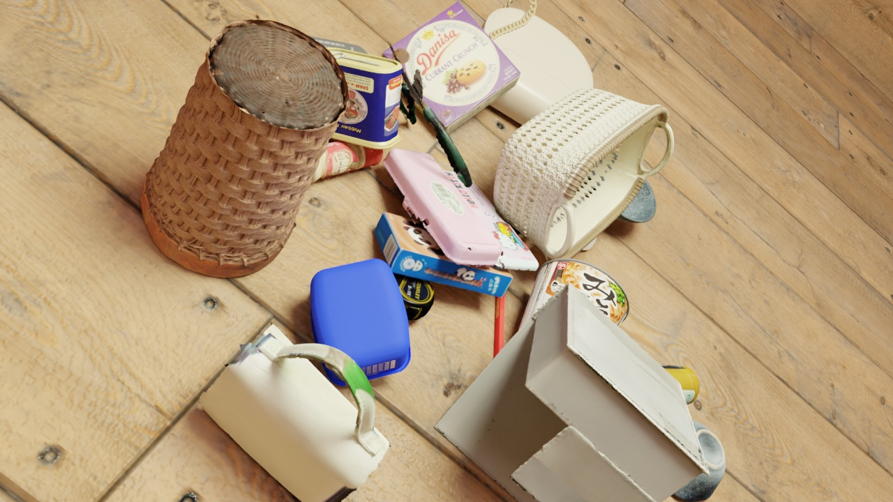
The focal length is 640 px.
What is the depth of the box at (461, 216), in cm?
79.0
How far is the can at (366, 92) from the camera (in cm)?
75.8
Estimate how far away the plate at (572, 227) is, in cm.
95.2
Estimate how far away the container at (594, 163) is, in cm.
85.1
